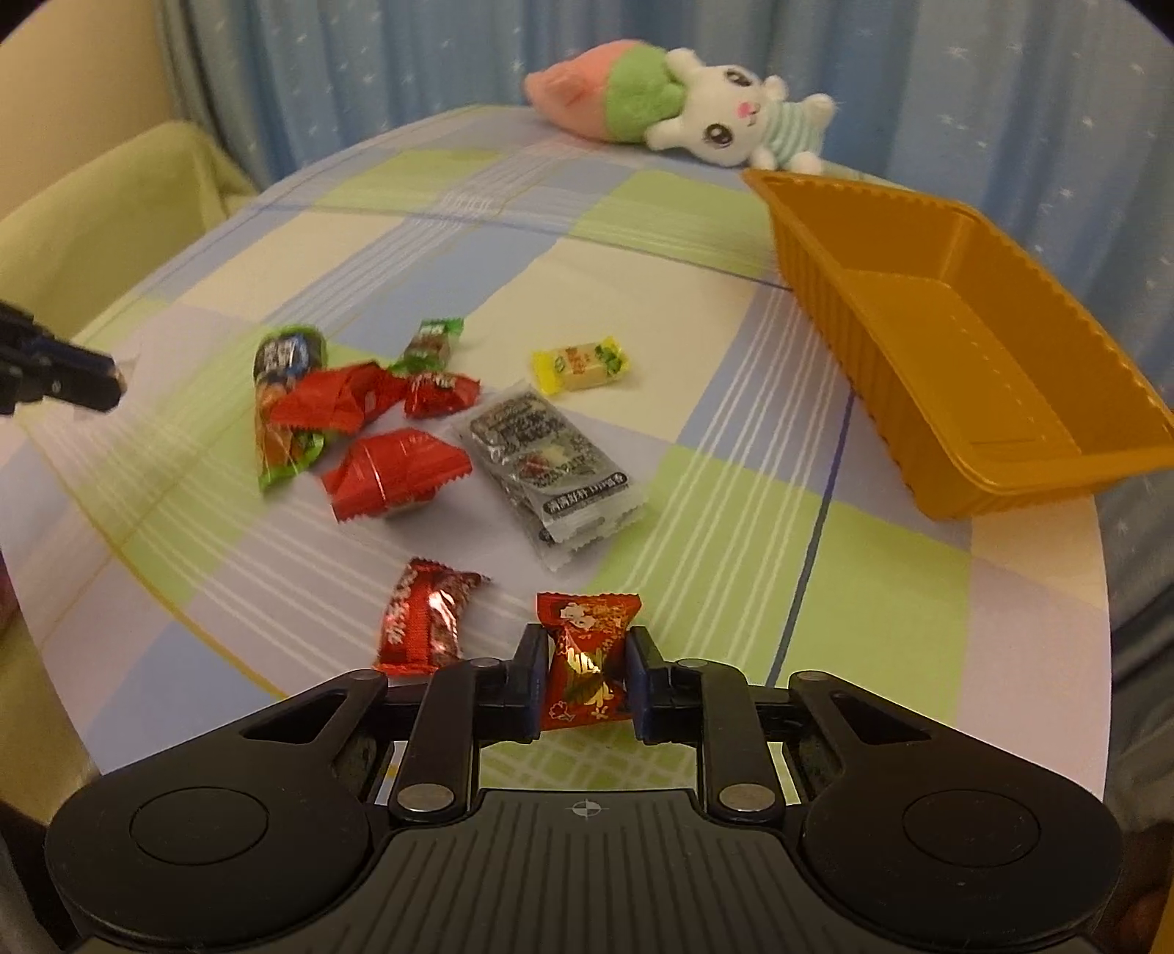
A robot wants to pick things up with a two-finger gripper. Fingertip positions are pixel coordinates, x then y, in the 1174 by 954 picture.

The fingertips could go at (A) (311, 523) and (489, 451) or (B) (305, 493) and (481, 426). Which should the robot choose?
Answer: A

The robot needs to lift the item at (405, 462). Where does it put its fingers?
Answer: [[316, 542], [503, 463]]

